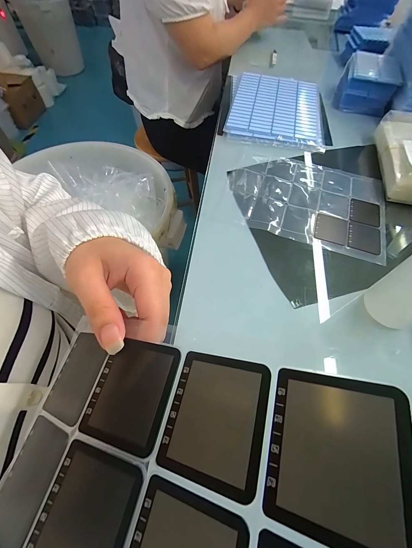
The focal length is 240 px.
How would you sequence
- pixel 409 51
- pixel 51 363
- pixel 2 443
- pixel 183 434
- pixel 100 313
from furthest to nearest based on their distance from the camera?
pixel 409 51 → pixel 51 363 → pixel 2 443 → pixel 100 313 → pixel 183 434

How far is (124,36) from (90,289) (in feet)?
2.872

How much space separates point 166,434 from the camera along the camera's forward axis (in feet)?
0.407

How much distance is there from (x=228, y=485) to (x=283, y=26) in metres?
1.157

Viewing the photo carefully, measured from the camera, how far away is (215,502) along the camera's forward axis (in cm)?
10.1

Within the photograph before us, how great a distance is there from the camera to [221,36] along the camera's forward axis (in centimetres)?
65.3

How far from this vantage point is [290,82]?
0.619m

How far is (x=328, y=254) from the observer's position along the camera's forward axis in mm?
369

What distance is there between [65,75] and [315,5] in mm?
2128

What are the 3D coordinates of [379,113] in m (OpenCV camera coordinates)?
(0.393, -0.362, 0.547)

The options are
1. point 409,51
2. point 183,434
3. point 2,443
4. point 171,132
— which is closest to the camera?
point 183,434

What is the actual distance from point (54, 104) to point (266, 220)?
2334 millimetres

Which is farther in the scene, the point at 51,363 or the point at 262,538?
the point at 51,363

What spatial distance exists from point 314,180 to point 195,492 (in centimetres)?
47.4

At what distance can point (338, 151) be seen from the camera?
0.513 m

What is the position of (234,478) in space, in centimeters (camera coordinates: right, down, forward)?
(1.2, 8.8, 10.4)

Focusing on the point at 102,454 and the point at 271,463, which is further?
the point at 102,454

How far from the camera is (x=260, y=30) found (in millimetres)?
737

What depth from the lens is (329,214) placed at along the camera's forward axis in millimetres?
411

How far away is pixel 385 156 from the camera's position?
45.0 centimetres

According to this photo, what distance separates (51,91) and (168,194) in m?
1.916

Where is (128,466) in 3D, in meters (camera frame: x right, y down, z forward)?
(-0.038, 0.097, 0.122)

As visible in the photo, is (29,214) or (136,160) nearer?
(29,214)
